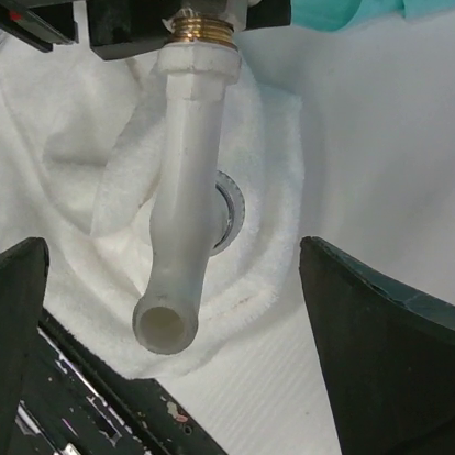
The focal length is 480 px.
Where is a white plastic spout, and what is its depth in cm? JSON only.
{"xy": [200, 65], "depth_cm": 14.3}
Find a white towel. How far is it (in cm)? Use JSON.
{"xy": [41, 128], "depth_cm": 44.1}
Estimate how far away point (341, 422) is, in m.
0.113
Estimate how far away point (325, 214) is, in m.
0.358
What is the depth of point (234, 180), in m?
0.304
